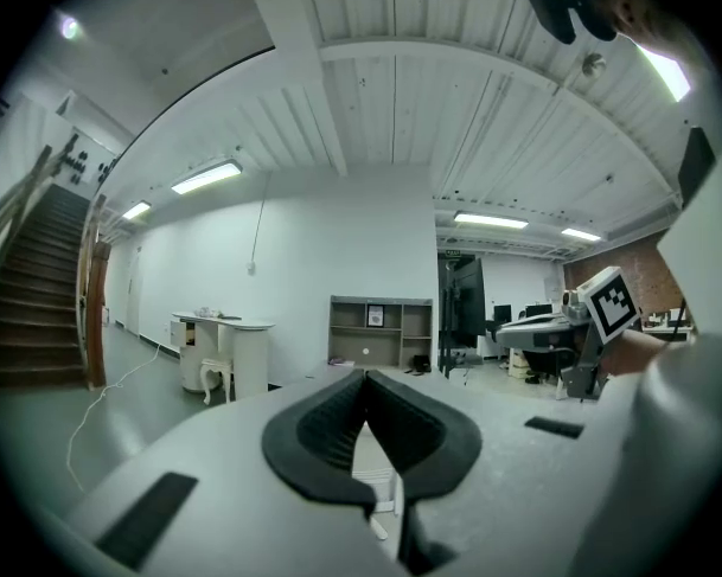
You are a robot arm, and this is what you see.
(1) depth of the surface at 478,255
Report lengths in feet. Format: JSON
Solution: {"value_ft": 12.6}
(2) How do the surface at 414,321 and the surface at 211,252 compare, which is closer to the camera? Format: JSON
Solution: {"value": "surface at 414,321"}
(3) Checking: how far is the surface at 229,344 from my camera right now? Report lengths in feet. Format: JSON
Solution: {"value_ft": 5.2}
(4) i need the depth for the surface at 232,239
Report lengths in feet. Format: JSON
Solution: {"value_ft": 6.4}
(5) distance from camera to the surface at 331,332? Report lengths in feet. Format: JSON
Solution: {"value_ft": 5.2}
